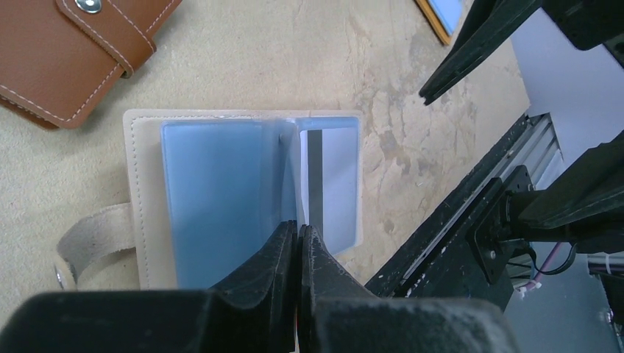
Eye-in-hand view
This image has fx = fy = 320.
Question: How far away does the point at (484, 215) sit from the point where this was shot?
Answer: 36.6 cm

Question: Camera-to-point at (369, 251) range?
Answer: 25.9 cm

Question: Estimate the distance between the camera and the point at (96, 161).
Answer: 15.2 cm

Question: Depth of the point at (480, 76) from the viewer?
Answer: 43.4 cm

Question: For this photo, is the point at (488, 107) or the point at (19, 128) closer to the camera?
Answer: the point at (19, 128)

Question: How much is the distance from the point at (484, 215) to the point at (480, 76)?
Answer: 19.9 cm

